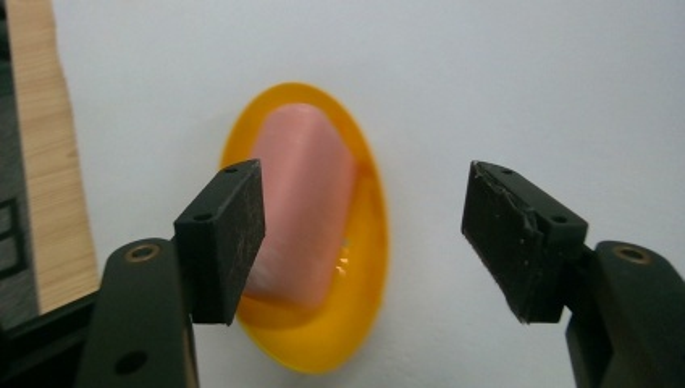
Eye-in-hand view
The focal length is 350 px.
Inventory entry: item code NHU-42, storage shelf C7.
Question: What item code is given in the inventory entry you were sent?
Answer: The item code is NHU-42.

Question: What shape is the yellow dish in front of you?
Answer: The yellow dish is oval.

Question: Length of the straight line joining the pink rounded block seen at (302, 202) and pixel (462, 183)?
Answer: Estimated: 4.7 inches.

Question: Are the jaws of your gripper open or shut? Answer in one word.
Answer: Open

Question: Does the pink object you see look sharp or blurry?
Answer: The pink object looks blurry and slightly out of focus.

Question: What is the direct line distance between pixel (370, 354) and the yellow oval dish seen at (367, 243)?
Answer: 2.3 inches

